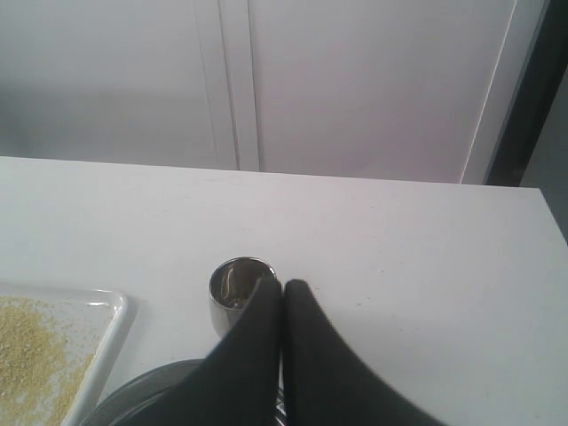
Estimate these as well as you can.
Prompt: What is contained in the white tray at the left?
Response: Small yellowish grains.

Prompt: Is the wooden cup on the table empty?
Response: The cup appears metallic, not wooden.

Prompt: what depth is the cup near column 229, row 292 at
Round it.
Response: 48 cm

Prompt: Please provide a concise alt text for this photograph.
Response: A dark gripper extends over a white table holding a shiny cup, a dark round dish and a tray of yellowish grains.

